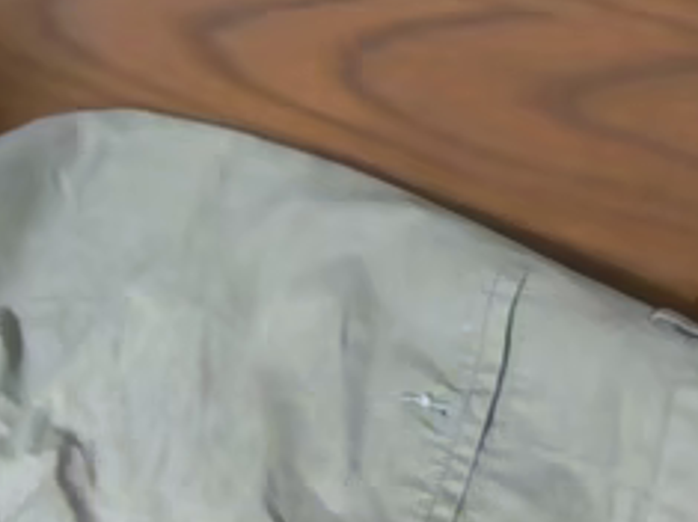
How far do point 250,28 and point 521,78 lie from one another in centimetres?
15.0

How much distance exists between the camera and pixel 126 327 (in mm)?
467

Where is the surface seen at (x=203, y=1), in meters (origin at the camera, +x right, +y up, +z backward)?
(-0.076, 0.139, -0.525)

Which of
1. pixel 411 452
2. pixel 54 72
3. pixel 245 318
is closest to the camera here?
pixel 411 452

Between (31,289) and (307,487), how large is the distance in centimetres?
18.4

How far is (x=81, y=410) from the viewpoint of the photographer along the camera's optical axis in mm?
460

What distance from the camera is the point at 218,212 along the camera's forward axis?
18.58 inches

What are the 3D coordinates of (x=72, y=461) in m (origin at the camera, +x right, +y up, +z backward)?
(-0.124, -0.091, -0.452)

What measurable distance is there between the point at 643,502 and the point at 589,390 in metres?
0.05

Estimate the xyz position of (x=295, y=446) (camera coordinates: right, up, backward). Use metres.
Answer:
(-0.021, -0.079, -0.415)

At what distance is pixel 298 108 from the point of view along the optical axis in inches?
18.79

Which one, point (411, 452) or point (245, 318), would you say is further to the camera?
point (245, 318)

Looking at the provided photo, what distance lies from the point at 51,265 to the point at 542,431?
0.856 feet

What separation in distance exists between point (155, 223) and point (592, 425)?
9.21 inches

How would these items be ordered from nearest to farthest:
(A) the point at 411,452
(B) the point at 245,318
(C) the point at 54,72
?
(A) the point at 411,452 → (B) the point at 245,318 → (C) the point at 54,72

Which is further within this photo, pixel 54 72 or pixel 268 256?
pixel 54 72

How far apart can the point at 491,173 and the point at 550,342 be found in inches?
3.30

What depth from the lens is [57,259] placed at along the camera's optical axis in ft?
1.63

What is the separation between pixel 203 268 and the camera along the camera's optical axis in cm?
46.3

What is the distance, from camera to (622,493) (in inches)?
14.11

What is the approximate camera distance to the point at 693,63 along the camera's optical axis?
41.0 centimetres

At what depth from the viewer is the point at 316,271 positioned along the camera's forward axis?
441 millimetres
